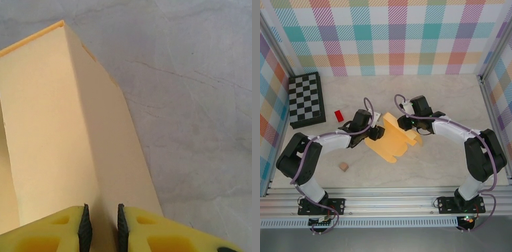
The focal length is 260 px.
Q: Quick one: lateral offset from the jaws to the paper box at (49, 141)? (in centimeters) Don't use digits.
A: two centimetres left
